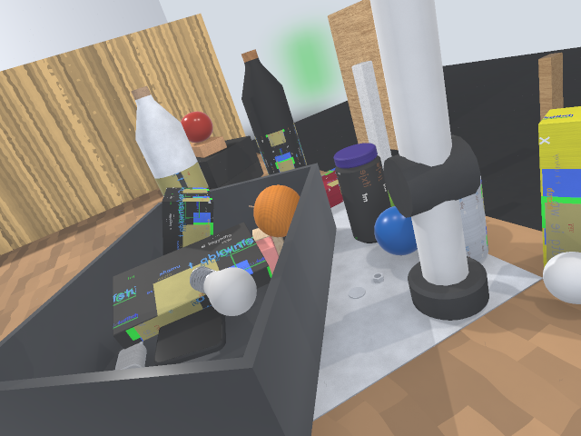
the jar seen at x=362, y=188 depth from viewpoint	20.1 inches
the spot at x=461, y=250 depth from viewpoint	14.2 inches
the box seen at x=208, y=146 depth from viewpoint	32.8 inches
the spot at x=419, y=2 depth from viewpoint	10.5 inches
the spot at x=497, y=408 depth from viewpoint	11.3 inches
the spot at x=513, y=346 depth from viewpoint	13.0 inches
the spot at x=427, y=236 camera range	14.0 inches
